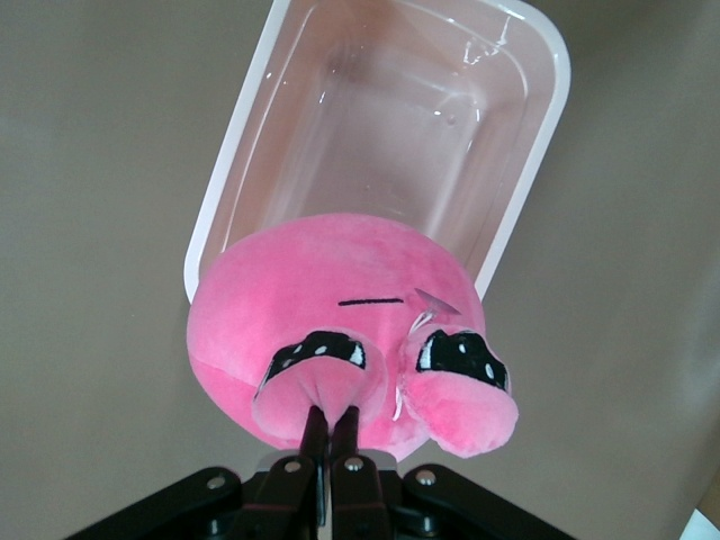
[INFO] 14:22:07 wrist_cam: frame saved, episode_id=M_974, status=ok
Along the viewing direction, how far away is the toy at x=343, y=326? A rough figure will do. 8 in.
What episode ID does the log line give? The episode ID in the log line is M_974.
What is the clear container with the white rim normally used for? Holding or storing things
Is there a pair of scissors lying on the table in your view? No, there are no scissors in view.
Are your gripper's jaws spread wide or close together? Close together
